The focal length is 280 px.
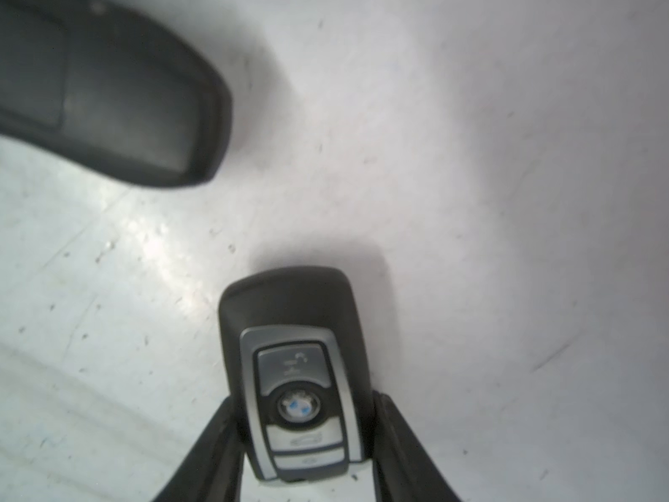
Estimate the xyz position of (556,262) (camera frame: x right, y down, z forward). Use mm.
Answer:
(67, 3, 93)

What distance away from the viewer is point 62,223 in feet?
0.24

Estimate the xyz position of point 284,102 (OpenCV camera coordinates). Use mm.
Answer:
(-13, -34, 68)

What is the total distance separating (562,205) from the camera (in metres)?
0.09

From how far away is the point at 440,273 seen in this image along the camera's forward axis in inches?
3.55

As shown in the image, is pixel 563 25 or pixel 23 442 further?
pixel 23 442

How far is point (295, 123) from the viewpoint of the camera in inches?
2.78

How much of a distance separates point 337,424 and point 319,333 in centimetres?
2.5

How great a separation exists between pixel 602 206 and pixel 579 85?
0.03 m

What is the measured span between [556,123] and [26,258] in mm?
151

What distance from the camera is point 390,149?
2.99 inches

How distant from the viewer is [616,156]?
0.09m

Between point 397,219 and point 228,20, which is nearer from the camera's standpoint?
point 228,20

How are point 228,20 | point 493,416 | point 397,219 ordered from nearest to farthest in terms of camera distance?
point 228,20 → point 397,219 → point 493,416

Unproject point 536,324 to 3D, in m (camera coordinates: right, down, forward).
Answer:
(0.066, 0.023, 0.100)

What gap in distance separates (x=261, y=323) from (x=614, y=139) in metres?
0.11

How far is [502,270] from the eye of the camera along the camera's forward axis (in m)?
0.09

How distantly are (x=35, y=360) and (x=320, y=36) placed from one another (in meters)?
0.13

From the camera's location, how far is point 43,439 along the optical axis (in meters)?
0.10

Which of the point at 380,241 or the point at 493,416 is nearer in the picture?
the point at 380,241

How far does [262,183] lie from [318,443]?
0.07m

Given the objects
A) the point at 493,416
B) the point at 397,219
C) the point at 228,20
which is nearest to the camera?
the point at 228,20

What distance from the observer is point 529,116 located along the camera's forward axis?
7.9cm
